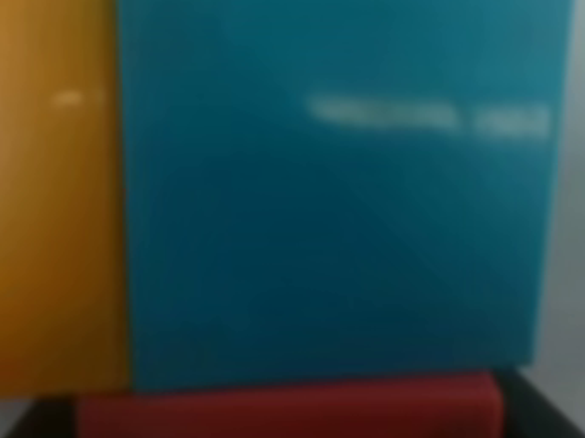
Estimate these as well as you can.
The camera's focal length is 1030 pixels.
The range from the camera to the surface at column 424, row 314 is 107 millimeters.
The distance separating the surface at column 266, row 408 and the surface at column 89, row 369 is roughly 19 millimeters.
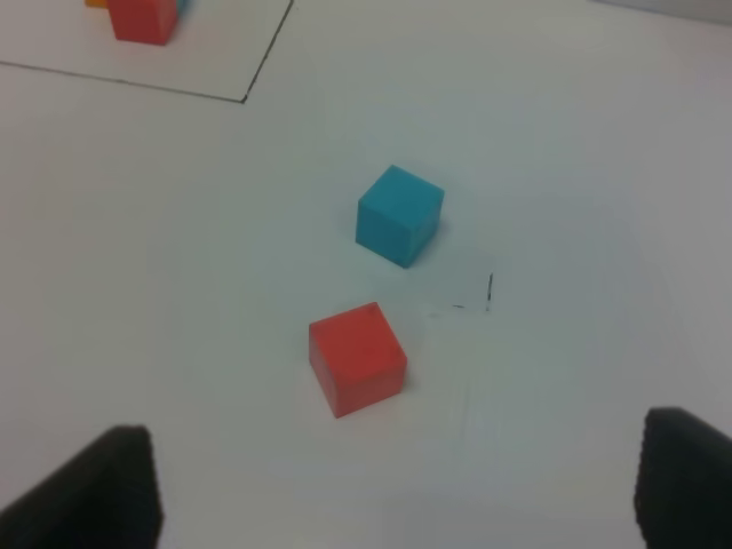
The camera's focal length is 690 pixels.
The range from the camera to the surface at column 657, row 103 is 565 millimeters.
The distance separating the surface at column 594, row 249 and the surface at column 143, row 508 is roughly 399 millimeters.
